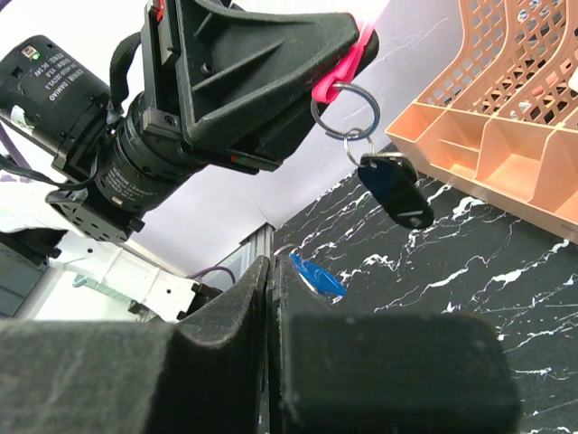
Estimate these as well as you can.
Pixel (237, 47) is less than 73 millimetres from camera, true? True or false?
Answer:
False.
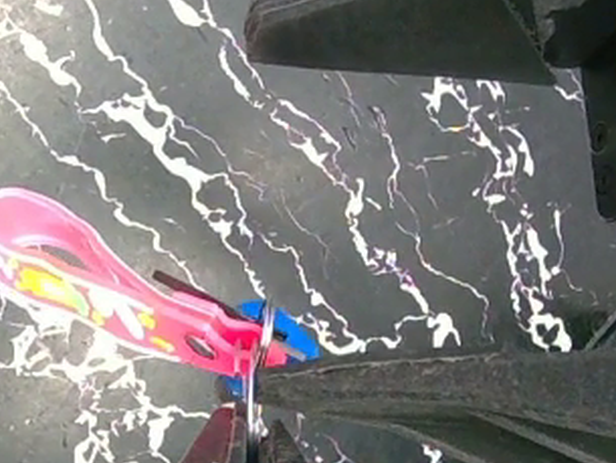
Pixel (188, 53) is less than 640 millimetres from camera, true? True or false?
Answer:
True.
